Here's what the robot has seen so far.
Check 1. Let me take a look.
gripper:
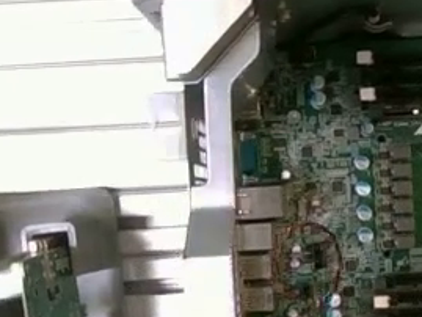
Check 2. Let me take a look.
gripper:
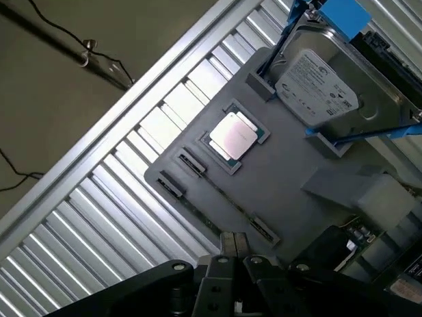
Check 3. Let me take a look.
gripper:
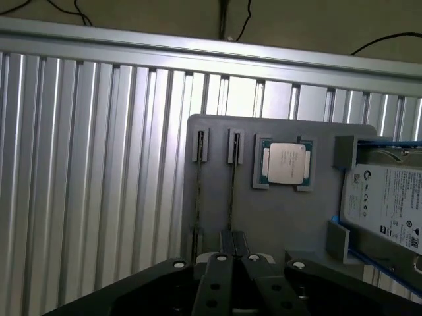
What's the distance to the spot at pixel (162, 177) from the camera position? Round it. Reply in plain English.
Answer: About 11 inches.
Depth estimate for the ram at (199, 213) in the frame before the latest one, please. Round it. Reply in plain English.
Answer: Estimated at 12 inches.
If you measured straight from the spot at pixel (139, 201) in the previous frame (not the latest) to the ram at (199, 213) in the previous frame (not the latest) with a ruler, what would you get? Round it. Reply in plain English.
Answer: That's roughly 3 inches.
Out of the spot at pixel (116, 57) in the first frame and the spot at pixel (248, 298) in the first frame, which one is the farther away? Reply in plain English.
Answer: It's the spot at pixel (116, 57) in the first frame.
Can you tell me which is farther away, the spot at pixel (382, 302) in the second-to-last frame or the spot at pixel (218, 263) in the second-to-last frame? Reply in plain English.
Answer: The spot at pixel (218, 263) in the second-to-last frame, I'd say.
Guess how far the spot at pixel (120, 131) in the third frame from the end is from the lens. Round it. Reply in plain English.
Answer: I'd say 16 inches.
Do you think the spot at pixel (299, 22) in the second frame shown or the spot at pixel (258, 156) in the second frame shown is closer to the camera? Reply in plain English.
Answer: It looks like the spot at pixel (299, 22) in the second frame shown is nearer.
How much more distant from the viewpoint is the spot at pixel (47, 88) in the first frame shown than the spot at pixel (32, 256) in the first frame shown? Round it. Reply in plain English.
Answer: Looks like 3 inches.
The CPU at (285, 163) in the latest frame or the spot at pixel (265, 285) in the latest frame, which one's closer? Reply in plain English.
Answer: The spot at pixel (265, 285) in the latest frame, I think.
